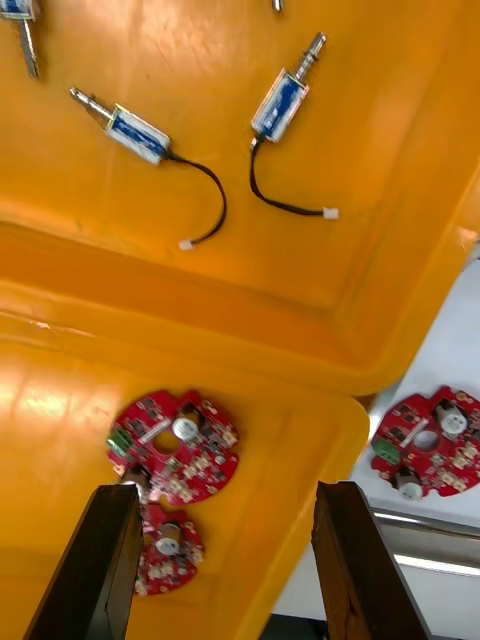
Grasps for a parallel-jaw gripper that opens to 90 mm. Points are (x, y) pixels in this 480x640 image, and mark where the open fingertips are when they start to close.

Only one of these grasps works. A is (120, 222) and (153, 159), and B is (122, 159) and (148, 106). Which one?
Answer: B

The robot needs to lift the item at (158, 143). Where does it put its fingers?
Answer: [[119, 166], [152, 98]]

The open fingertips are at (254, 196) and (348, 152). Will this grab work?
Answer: No

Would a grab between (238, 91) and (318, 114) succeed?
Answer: Yes

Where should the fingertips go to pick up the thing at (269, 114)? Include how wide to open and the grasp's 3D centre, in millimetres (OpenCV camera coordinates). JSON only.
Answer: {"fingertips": [[238, 100], [307, 132]], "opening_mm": 39, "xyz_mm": [22, -100, 203]}

